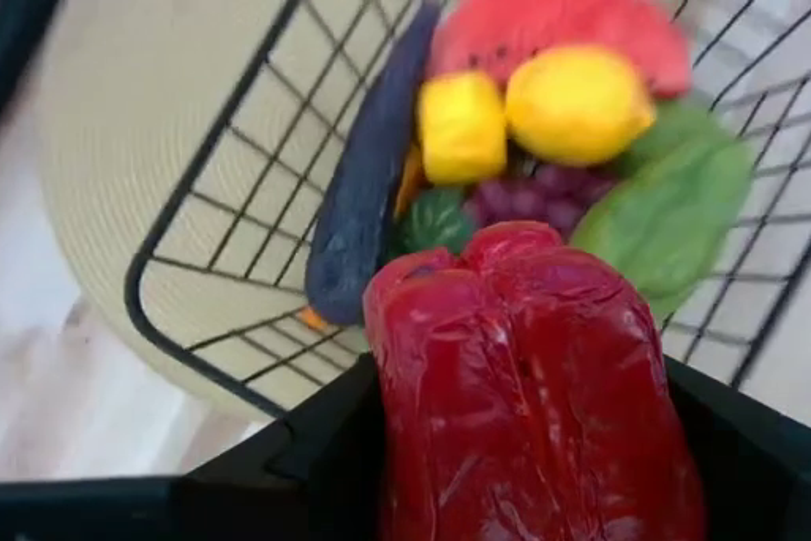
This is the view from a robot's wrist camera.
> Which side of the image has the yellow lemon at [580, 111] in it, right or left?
right
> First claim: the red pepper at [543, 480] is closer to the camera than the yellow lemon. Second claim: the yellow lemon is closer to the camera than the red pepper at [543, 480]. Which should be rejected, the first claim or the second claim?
the second claim
